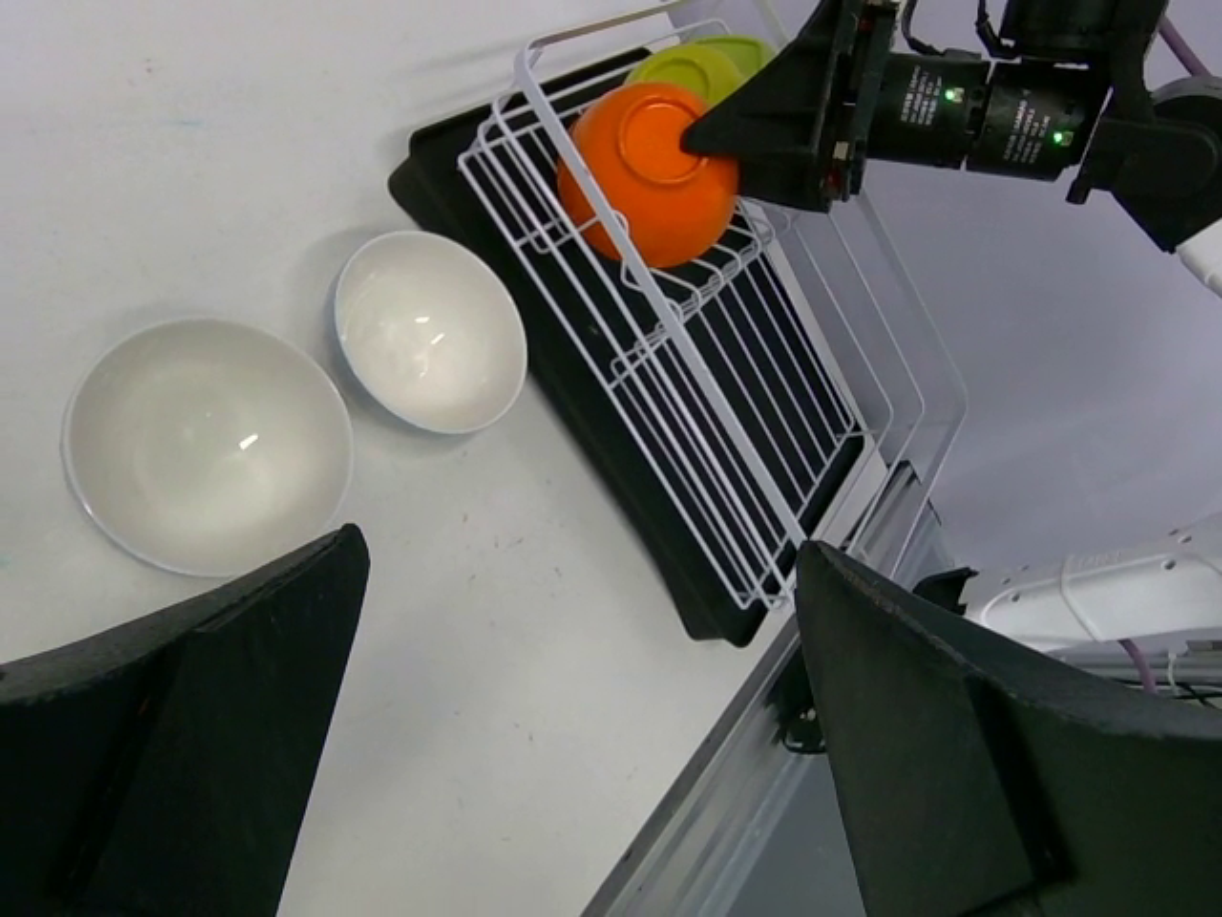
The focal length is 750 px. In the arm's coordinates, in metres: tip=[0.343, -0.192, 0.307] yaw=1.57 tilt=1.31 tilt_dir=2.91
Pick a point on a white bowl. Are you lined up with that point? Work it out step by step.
White bowl: at (205, 430)
Spot straight below the gripper: (207, 650)
Error right in the picture: about -0.026 m
Error up in the picture: about 0.099 m
Picture right, in the arm's axes = (cos(yaw), sin(yaw)) = (cos(1.57), sin(1.57)) = (0.001, 1.000)
Picture up, in the arm's axes = (-sin(yaw), cos(yaw)) = (-1.000, 0.001)
Move = error right * picture right + error up * picture up = -0.026 * (0.001, 1.000) + 0.099 * (-1.000, 0.001) = (-0.099, -0.026) m
Target = tip + move = (0.343, -0.192) + (-0.099, -0.026) = (0.244, -0.218) m
Distance to move = sqrt((-0.099)^2 + (-0.026)^2) = 0.102 m
Lined up (within 0.02 m)? 0.102 >= 0.02, so no
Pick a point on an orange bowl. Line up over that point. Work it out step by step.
Orange bowl: at (676, 195)
Spot straight below the gripper: (207, 650)
Error right in the picture: about 0.171 m
Error up in the picture: about 0.264 m
Picture right, in the arm's axes = (cos(yaw), sin(yaw)) = (cos(1.57), sin(1.57)) = (0.001, 1.000)
Picture up, in the arm's axes = (-sin(yaw), cos(yaw)) = (-1.000, 0.001)
Move = error right * picture right + error up * picture up = 0.171 * (0.001, 1.000) + 0.264 * (-1.000, 0.001) = (-0.264, 0.171) m
Target = tip + move = (0.343, -0.192) + (-0.264, 0.171) = (0.079, -0.021) m
Distance to move = sqrt((-0.264)^2 + 0.171^2) = 0.315 m
Lined up before moving (within 0.02 m)? 0.315 >= 0.02, so no
